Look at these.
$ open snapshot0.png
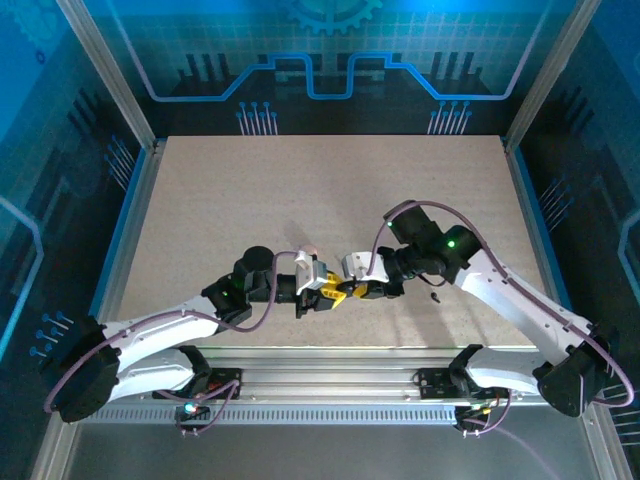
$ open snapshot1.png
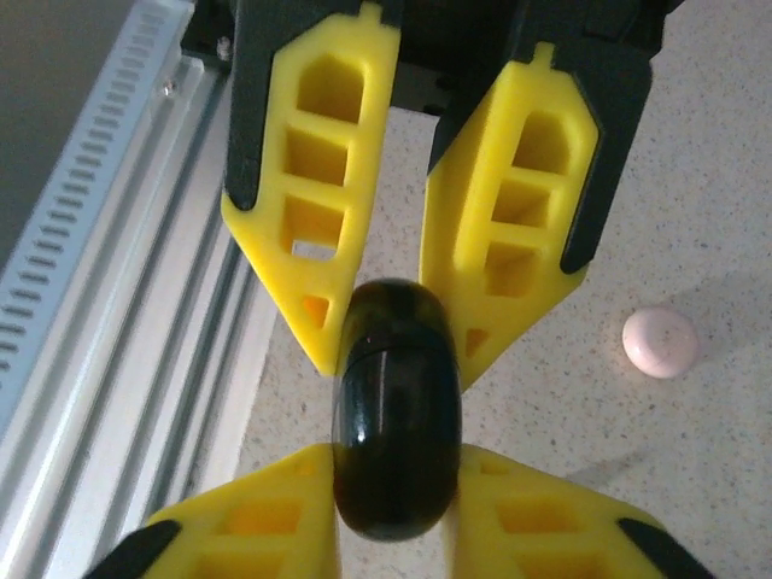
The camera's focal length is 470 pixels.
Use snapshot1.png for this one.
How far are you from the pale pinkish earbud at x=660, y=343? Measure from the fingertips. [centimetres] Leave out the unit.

27.3

